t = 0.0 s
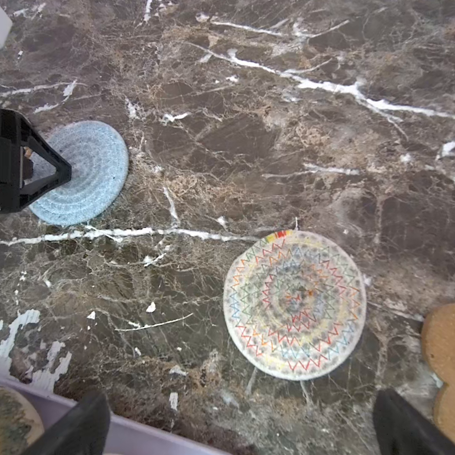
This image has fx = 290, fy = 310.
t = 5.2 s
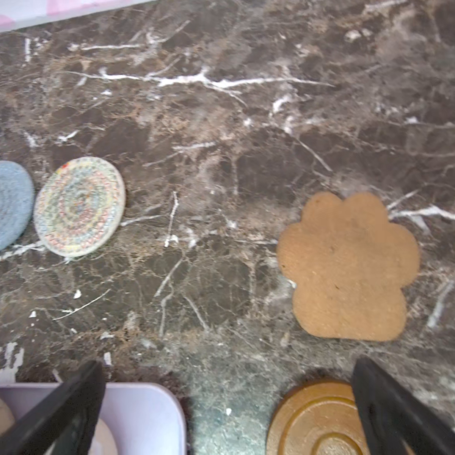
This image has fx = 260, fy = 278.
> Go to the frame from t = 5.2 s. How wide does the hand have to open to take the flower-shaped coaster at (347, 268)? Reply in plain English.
I'd estimate 4.6 inches.
